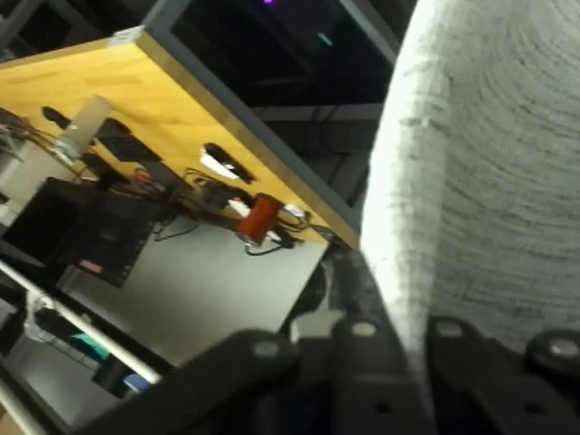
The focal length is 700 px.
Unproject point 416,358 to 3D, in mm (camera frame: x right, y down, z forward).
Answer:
(22, 25, 127)

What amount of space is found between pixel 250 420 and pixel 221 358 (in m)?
0.012

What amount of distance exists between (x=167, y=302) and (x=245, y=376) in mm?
2116

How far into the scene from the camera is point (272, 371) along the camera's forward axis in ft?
0.380

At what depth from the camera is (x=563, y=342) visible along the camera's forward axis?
0.410ft

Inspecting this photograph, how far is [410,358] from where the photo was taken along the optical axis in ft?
0.415

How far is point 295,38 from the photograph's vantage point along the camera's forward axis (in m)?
2.579

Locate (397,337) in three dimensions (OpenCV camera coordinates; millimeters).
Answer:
(19, 22, 129)

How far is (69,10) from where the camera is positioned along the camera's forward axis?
2703 millimetres

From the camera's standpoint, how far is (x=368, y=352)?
0.122m

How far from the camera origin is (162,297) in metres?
2.209

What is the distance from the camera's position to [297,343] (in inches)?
5.19

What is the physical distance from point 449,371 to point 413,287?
25mm

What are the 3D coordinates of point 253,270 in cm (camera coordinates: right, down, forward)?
(-10.7, 15.1, 201.6)

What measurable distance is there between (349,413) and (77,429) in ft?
0.126

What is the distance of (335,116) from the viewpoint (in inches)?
106.51
